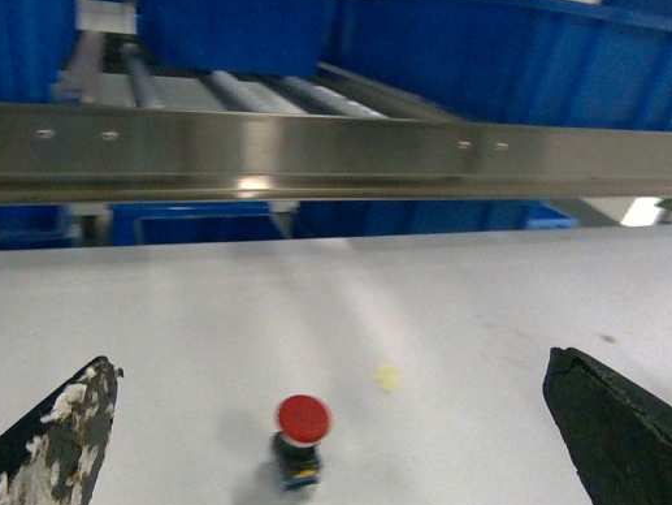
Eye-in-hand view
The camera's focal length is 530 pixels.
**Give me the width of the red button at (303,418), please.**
around 0.035m

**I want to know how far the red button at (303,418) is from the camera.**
around 0.358m

